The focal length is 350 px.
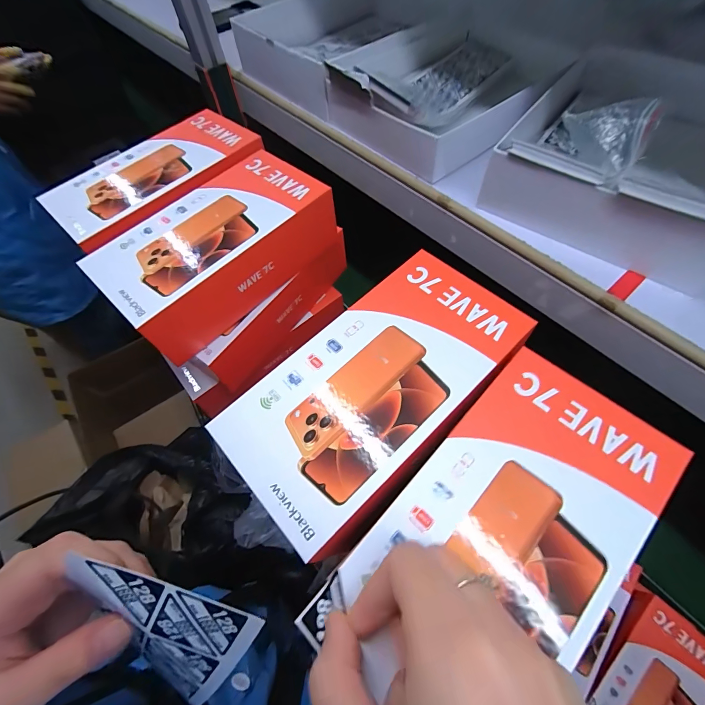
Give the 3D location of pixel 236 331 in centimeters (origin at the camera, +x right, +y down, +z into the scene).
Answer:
(-9.6, -1.8, 29.2)

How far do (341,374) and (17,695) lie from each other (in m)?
0.197

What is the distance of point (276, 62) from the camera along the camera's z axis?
1.719 feet

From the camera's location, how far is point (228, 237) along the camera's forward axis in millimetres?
264

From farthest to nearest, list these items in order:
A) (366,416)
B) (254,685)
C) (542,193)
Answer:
(254,685), (542,193), (366,416)

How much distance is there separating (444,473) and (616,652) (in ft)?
1.624

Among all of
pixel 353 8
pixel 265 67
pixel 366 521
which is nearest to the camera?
pixel 366 521

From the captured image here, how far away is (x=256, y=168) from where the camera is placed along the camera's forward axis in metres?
0.306

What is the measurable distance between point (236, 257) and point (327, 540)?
0.645 ft

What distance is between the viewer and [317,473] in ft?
0.583

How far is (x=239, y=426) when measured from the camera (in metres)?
0.194

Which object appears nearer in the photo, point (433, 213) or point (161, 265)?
point (161, 265)

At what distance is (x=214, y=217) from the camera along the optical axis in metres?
0.278

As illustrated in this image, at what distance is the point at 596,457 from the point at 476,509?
65mm

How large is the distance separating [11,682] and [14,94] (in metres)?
1.173

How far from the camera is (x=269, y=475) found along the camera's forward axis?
179mm

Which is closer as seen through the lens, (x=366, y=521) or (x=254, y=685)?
(x=366, y=521)

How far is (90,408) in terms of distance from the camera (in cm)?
110.4

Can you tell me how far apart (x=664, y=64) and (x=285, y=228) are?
52.9cm

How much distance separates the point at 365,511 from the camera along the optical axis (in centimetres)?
17.0

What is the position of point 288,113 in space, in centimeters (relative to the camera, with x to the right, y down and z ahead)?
(-10.2, -37.9, 55.5)

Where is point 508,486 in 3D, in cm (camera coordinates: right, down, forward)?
(7.5, 6.5, 16.9)

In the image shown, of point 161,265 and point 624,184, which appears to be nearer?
point 161,265
